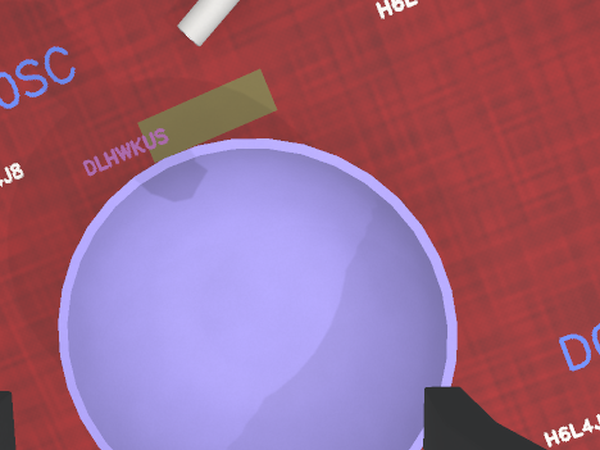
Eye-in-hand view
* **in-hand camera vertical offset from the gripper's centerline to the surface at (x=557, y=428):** 4.9 cm down
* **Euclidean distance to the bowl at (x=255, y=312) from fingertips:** 10.3 cm
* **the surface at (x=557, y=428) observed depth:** 23.3 cm
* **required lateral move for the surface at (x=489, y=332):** right
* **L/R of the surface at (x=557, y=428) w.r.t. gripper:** right
